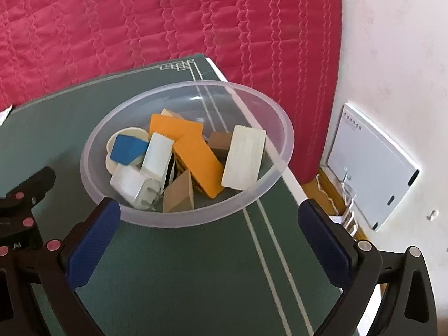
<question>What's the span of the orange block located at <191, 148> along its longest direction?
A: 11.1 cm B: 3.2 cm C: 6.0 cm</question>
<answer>C</answer>
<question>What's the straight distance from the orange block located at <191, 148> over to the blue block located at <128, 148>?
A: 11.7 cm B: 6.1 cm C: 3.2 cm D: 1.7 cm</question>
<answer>B</answer>
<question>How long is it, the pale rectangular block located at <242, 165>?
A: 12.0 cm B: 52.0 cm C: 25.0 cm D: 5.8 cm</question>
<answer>D</answer>
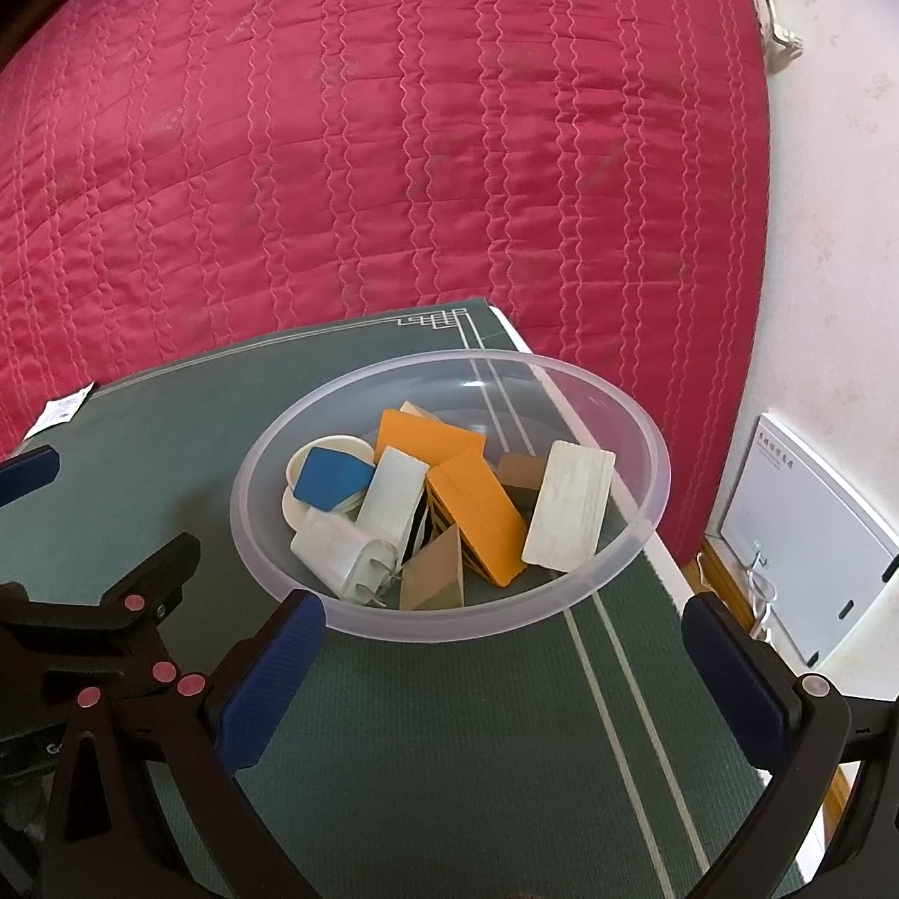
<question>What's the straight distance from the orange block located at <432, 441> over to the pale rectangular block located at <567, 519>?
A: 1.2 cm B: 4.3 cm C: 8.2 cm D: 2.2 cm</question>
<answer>C</answer>
